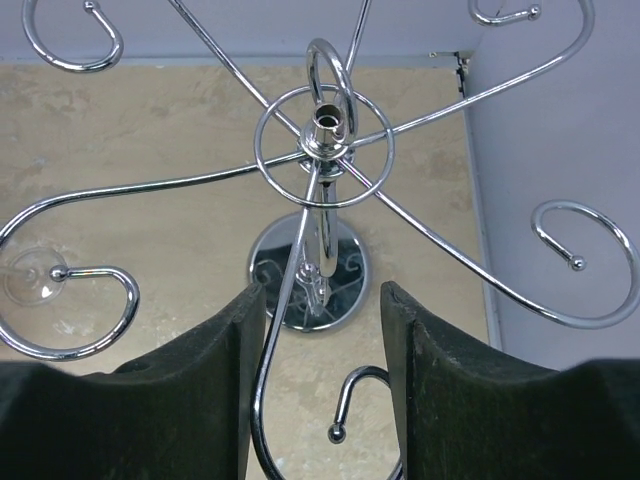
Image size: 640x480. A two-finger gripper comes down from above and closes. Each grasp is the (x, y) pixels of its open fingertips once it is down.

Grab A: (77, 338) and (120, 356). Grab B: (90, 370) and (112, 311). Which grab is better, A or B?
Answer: A

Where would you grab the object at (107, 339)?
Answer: [[92, 287], [116, 258]]

